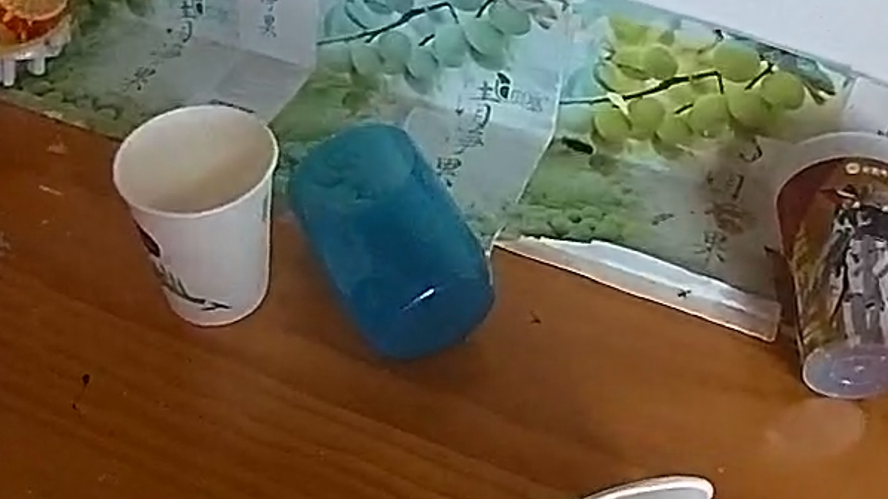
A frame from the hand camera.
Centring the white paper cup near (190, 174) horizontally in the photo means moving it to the right.
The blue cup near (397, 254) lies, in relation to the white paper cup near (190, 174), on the right side of it in the image.
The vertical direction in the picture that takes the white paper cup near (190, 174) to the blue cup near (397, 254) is down.
